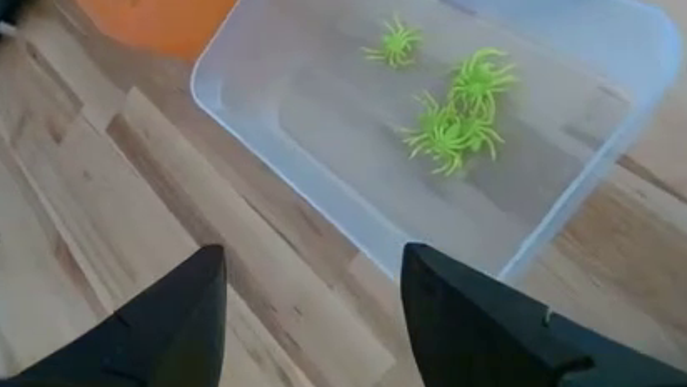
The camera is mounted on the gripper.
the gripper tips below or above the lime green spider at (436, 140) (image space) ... Below.
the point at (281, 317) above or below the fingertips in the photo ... Below.
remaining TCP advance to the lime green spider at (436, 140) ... 17 cm.
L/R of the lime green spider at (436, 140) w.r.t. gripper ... Right.
